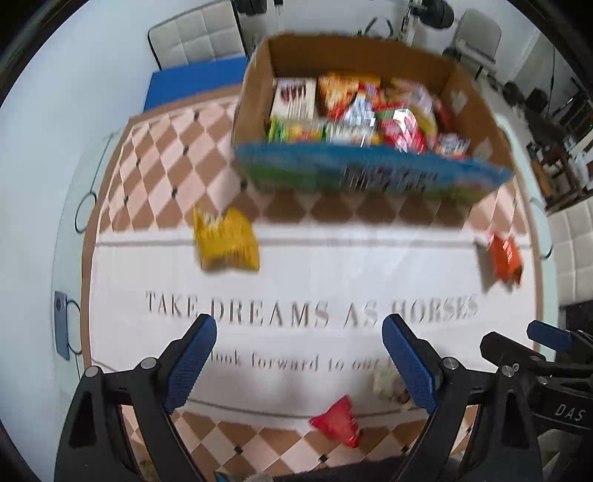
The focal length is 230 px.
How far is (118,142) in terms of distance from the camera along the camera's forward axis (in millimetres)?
365

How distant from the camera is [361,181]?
0.843 feet

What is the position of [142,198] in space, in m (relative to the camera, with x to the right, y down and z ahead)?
(-0.264, -0.088, 0.314)

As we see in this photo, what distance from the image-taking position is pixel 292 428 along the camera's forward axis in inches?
8.93

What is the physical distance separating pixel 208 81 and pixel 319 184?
0.786 metres

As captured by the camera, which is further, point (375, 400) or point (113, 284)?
point (113, 284)

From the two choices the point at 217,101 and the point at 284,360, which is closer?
the point at 284,360

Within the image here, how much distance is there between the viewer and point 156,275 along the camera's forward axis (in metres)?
0.283

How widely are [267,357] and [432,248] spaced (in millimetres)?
246

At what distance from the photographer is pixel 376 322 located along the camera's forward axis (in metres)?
0.242

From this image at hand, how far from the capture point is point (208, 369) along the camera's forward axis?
250mm

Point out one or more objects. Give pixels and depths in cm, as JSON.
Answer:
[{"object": "box", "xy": [355, 122], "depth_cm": 26.2}, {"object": "cloth", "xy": [296, 281], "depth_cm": 26.0}, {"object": "yellow packet", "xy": [226, 241], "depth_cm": 25.5}, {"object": "counter", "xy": [333, 274], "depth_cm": 25.9}]

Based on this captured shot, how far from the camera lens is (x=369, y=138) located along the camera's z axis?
259mm

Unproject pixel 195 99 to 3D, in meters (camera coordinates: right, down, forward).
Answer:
(-0.208, -0.310, 0.355)

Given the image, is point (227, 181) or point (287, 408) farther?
point (227, 181)

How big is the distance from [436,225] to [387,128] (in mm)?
147

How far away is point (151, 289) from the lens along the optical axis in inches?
11.02

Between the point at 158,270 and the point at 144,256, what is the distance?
4.0 cm
